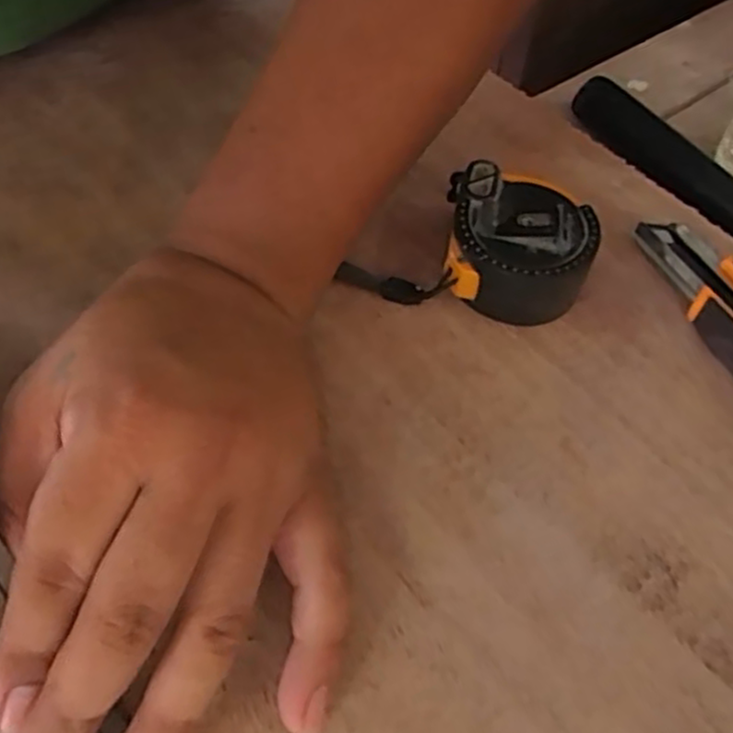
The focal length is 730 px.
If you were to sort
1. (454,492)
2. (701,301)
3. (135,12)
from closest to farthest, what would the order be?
(454,492) < (701,301) < (135,12)

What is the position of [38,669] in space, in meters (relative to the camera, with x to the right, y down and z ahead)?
(-0.084, 0.076, 0.201)

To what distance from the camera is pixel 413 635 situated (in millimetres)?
237

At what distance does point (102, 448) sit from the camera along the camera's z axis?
18.9cm

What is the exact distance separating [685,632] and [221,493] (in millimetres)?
150

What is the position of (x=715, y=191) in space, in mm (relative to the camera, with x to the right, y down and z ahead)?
(165, -85, 336)

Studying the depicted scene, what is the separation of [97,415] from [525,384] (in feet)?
0.518

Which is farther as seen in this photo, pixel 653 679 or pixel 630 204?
pixel 630 204

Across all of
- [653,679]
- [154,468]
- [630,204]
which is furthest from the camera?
[630,204]

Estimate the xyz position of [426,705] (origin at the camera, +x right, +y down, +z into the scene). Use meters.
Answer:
(0.017, 0.095, 0.226)

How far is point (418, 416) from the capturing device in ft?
0.900

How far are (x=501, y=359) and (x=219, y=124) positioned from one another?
18.7 centimetres

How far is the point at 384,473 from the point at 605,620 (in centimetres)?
8.2

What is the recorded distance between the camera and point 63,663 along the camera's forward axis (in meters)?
0.195

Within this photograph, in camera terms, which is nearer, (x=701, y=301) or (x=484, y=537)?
(x=484, y=537)

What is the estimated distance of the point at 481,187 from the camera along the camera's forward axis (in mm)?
291

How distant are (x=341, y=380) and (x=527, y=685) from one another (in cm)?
11.6

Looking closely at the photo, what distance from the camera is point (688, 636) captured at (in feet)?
0.786

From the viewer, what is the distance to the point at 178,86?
375 millimetres

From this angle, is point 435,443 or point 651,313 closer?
point 435,443

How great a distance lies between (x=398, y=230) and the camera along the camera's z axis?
1.054 feet

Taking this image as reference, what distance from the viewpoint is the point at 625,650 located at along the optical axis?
0.777ft

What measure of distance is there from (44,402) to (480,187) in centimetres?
17.9
